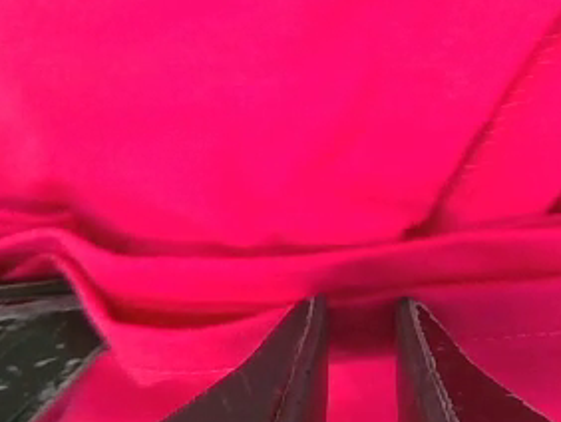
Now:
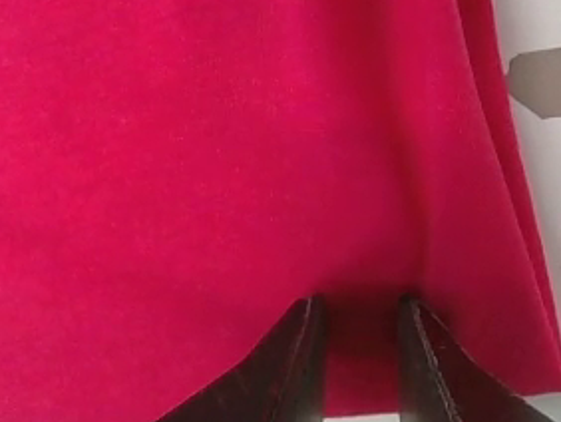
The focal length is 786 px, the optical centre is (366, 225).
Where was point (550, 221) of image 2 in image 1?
out of view
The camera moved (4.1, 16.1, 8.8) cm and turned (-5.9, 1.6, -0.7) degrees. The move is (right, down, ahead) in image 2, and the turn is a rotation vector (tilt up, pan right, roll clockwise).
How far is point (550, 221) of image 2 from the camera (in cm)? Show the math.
In image 1: out of view, so can't triangulate
Depth by eye ≈ 13.8 cm
